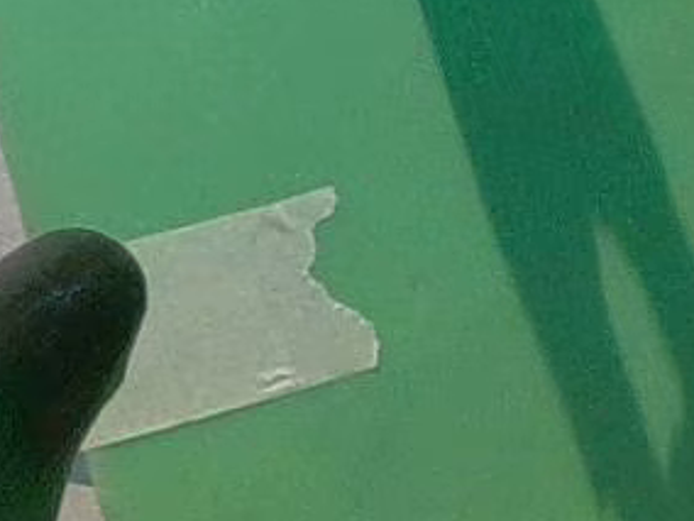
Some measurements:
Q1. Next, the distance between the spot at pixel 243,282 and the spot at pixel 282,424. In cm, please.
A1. I'd say 3.7 centimeters.

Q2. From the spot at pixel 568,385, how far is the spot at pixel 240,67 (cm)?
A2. The distance is about 11.5 centimeters.

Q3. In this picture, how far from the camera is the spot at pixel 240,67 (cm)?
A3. About 22.3 centimeters from the camera.

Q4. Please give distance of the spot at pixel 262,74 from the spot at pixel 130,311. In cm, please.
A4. ~13.3 centimeters

